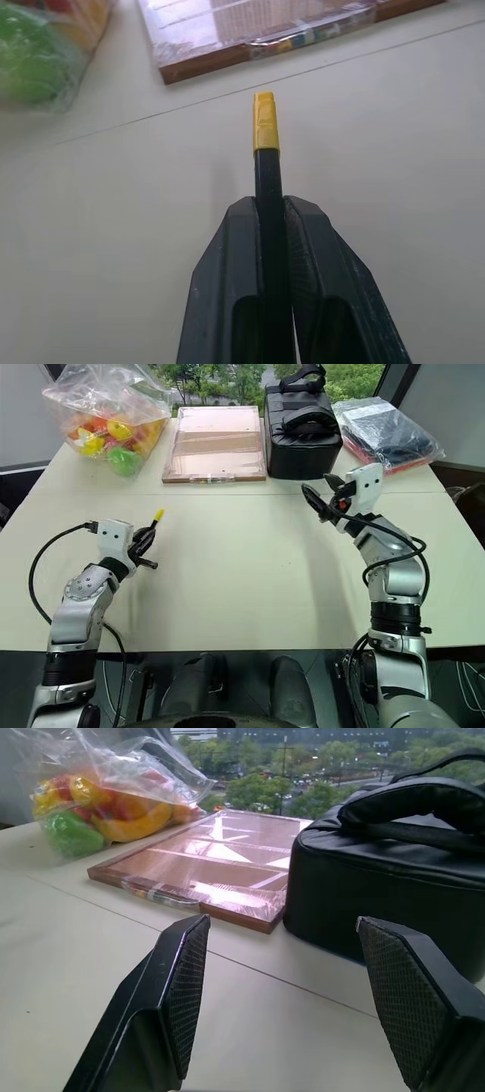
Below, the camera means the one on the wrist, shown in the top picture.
1. What is the distance between point (66, 117) and the marker at (269, 197), measured point to point?
[1] 52 cm
[2] 74 cm
[3] 37 cm
[4] 26 cm
[4] 26 cm
2. what depth is point (223, 186) at
[1] 26 cm
[2] 12 cm
[3] 18 cm
[4] 37 cm
[3] 18 cm
3. Is point (179, 67) or is the marker at (269, 197) the farther one from the camera?
[1] the marker at (269, 197)
[2] point (179, 67)
[2] point (179, 67)
4. What's the depth of point (289, 275) in this frame?
[1] 8 cm
[2] 16 cm
[1] 8 cm
5. Find the depth of point (267, 146).
[1] 17 cm
[2] 7 cm
[3] 11 cm
[3] 11 cm
